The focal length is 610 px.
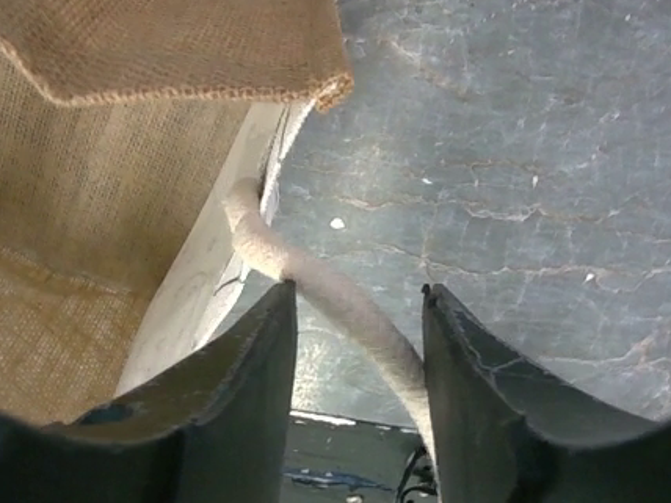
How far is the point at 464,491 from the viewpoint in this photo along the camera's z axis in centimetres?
9.3

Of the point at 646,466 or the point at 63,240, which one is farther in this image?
the point at 63,240

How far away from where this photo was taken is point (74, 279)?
353 mm

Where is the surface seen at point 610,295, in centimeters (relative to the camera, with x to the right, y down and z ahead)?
(17.1, 2.7, 37.2)

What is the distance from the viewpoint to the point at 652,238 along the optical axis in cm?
34.9

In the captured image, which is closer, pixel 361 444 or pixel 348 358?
pixel 348 358

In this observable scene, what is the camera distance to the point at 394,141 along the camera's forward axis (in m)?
0.32

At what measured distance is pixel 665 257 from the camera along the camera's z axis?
1.172 feet

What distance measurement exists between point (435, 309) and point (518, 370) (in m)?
0.04

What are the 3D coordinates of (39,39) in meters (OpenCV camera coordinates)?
(-0.070, -0.050, 0.146)

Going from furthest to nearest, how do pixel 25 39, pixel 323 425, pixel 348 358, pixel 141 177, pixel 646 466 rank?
pixel 323 425
pixel 348 358
pixel 141 177
pixel 25 39
pixel 646 466

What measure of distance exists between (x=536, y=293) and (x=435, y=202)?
9.4cm

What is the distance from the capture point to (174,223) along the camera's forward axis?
1.109 ft

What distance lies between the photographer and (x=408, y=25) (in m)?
0.28

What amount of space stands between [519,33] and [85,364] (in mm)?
257

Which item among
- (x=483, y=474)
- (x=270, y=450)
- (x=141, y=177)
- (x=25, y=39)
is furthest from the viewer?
(x=141, y=177)

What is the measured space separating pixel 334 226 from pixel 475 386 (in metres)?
0.26

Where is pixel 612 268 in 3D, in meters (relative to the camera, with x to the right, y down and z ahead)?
(0.167, 0.010, 0.361)

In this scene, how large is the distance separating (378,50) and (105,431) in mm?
255

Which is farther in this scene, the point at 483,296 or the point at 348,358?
the point at 348,358

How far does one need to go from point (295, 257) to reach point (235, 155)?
16.4 centimetres

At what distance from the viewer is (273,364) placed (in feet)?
0.36

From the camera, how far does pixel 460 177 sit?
1.074 ft
